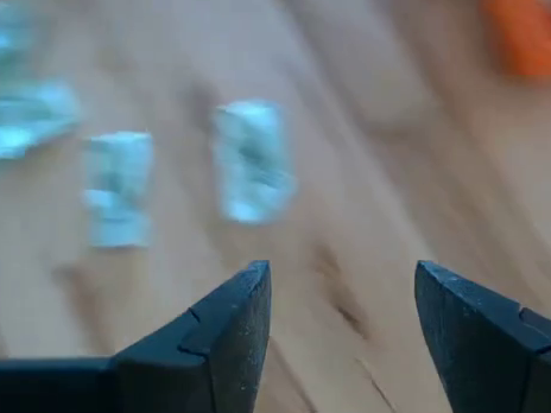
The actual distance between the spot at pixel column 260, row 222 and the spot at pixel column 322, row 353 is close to 7 cm.
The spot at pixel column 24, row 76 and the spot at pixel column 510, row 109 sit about 27 cm from each other.
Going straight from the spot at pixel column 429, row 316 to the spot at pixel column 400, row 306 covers 10 cm.
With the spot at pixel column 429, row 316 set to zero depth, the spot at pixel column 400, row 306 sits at 10 cm.
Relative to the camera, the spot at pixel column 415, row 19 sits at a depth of 20 cm.
